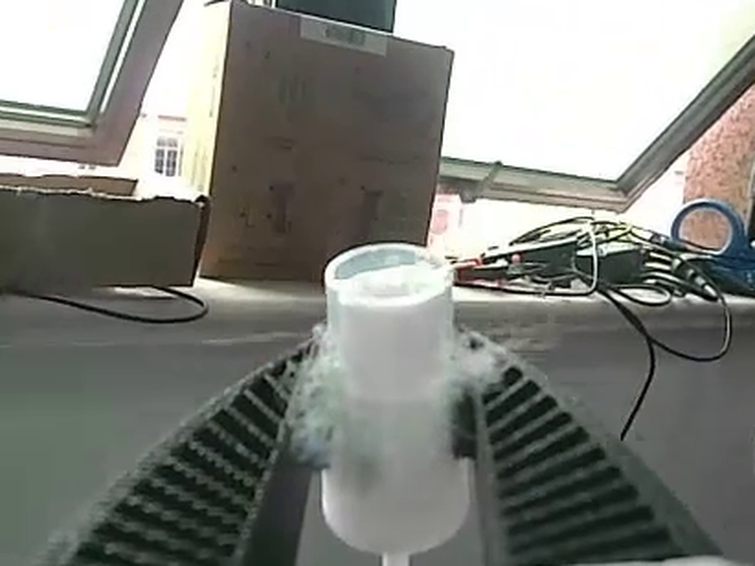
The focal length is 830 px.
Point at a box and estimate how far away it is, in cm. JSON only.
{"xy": [316, 116], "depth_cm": 65.5}
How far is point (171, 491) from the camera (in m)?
0.100
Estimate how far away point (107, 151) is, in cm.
108.2
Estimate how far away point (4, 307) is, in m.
0.450
